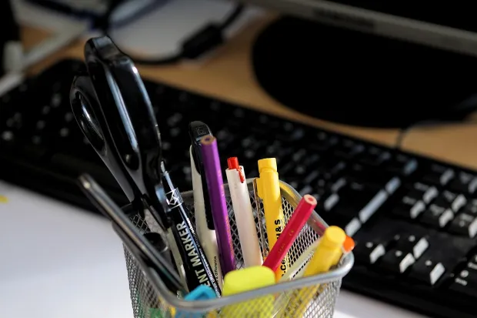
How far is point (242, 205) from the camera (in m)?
0.653
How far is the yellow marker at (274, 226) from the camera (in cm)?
65.5
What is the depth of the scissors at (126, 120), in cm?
60.8
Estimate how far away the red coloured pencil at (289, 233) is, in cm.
63.0
